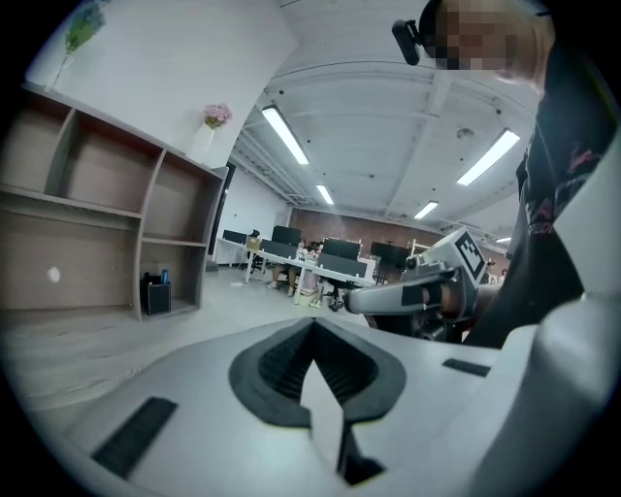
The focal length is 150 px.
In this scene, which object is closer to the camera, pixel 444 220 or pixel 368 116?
pixel 368 116

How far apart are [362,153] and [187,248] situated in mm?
2488

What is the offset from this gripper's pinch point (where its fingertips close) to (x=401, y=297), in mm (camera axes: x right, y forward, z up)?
(74, 8, 8)

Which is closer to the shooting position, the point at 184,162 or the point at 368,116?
the point at 184,162

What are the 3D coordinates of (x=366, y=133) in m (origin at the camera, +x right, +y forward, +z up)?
(0.718, 1.577, 1.501)

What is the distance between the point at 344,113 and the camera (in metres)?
1.341

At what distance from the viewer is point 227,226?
3.098 meters

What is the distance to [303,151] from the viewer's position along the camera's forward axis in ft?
5.869

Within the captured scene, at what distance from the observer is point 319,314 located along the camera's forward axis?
82.09 inches

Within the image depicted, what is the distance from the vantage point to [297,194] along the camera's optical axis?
4.063 m

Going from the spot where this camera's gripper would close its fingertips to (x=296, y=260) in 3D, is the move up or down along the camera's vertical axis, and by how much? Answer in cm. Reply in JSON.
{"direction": "down", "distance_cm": 15.4}

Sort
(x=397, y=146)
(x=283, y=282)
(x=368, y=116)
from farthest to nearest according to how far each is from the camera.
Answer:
(x=283, y=282), (x=397, y=146), (x=368, y=116)

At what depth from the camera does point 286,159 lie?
2.634 metres

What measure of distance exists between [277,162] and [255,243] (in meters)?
1.726

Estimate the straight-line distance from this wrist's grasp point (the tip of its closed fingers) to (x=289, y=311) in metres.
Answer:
2.085

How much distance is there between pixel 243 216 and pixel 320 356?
384.4cm

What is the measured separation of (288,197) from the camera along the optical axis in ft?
14.176

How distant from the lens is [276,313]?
6.042 ft

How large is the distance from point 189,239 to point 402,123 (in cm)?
218.3

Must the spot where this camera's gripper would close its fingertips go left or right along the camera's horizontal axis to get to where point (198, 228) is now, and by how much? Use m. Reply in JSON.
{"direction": "left", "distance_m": 0.450}

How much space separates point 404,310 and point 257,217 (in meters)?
4.141

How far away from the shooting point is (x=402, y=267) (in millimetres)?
3530

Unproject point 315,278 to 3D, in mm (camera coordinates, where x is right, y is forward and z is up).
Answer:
(73, 2413, -507)

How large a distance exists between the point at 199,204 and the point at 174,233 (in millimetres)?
150

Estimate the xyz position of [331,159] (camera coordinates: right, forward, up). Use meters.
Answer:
(0.353, 2.370, 1.566)

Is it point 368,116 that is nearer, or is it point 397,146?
point 368,116

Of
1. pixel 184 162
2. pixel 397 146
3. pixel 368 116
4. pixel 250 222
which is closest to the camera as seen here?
pixel 184 162
